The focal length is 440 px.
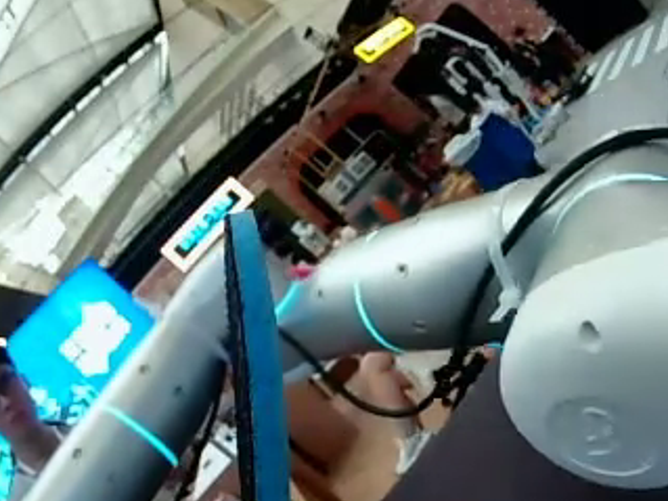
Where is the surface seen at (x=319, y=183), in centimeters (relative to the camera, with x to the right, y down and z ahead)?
(-20.2, -100.1, 652.8)

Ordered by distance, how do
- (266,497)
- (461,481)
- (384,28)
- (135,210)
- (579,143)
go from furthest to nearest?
(135,210), (384,28), (579,143), (461,481), (266,497)

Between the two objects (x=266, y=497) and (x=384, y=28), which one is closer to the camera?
(x=266, y=497)

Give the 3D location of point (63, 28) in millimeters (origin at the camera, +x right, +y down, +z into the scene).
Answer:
(-2932, -2794, 3981)

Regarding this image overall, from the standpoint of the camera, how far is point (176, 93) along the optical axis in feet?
19.931

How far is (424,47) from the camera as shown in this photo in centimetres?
543.8

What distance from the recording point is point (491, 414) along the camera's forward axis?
2.719 feet

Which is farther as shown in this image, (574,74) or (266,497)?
(574,74)

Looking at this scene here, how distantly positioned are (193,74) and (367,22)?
274.3 cm

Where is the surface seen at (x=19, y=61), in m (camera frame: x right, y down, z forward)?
(-3.325, -2.358, 3.720)

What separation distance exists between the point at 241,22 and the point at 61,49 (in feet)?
8.716

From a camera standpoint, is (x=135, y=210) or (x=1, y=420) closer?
(x=1, y=420)

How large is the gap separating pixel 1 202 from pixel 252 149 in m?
3.907

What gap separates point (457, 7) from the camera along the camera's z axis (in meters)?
5.856

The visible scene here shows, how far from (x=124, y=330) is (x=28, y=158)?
4847 mm

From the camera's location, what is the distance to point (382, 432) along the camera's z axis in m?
2.864

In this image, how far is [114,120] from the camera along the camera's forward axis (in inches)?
223.54

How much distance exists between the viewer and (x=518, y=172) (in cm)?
340.6

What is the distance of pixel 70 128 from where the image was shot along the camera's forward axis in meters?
5.066

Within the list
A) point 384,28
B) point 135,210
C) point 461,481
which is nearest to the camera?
point 461,481

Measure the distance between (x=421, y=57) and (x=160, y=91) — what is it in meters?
3.783

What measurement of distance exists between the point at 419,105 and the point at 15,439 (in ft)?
20.728

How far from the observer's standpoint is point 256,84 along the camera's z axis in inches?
268.93
